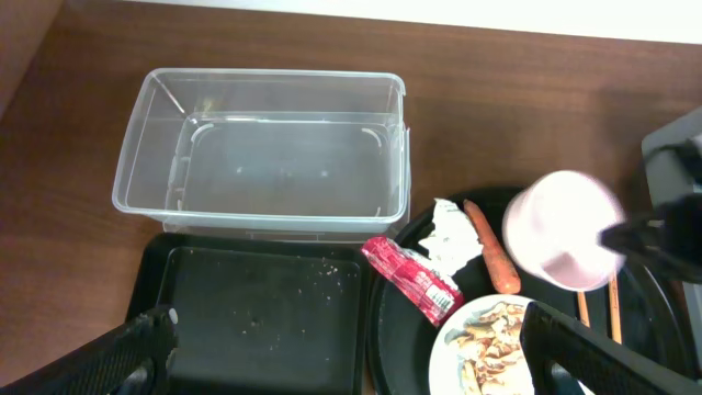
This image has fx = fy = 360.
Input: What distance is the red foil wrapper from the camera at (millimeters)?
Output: 421
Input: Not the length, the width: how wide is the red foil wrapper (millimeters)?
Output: 47
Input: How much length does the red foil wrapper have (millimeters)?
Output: 126
